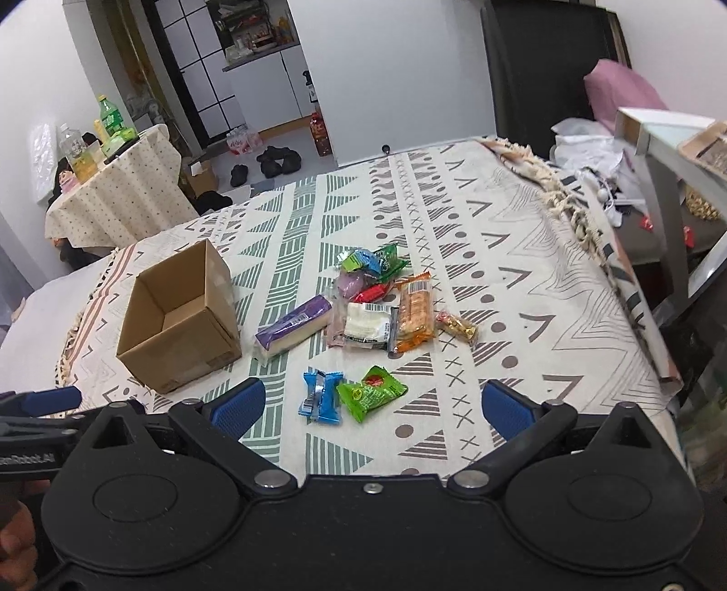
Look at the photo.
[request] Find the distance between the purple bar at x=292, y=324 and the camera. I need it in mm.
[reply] I'd estimate 415 millimeters.
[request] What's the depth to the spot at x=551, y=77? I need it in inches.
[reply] I'd say 22.4 inches.
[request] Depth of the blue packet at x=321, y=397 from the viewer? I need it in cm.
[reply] Around 34.6 centimeters.
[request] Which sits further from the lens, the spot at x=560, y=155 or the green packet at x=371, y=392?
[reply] I think the spot at x=560, y=155.
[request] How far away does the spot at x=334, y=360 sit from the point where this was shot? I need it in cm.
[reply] 40.2 centimeters or so.
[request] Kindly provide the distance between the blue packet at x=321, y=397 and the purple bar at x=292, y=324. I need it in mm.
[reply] About 110 millimeters, straight-line.
